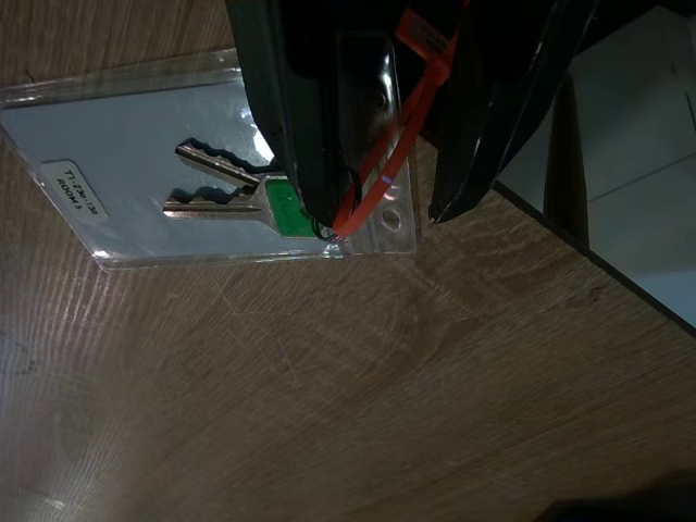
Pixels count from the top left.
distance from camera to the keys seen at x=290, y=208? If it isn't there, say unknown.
Around 12.9 cm
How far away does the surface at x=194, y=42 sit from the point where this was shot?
Around 10.1 cm
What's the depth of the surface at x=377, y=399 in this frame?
Around 20.1 cm
